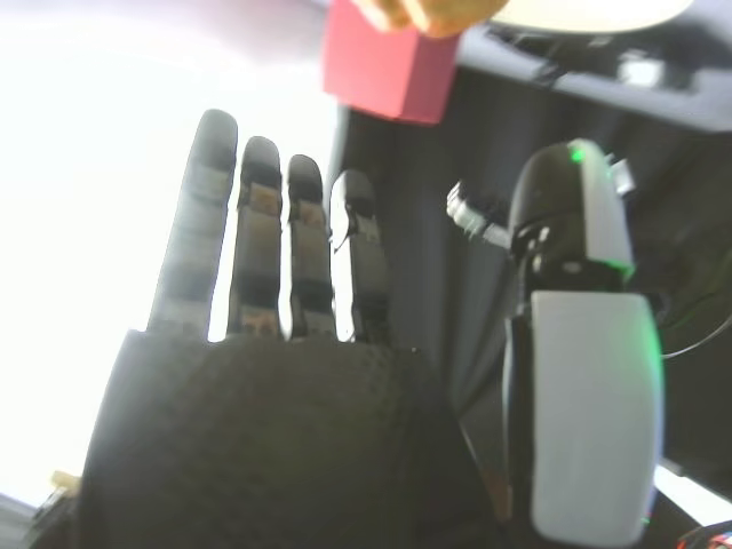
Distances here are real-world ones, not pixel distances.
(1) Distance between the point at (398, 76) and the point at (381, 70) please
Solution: ~20 mm
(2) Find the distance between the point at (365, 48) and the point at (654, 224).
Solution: ~903 mm
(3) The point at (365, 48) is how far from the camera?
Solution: ~367 mm
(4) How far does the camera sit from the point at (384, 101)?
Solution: ~370 mm
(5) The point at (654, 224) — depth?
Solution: ~932 mm
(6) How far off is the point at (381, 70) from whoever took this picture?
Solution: ~365 mm
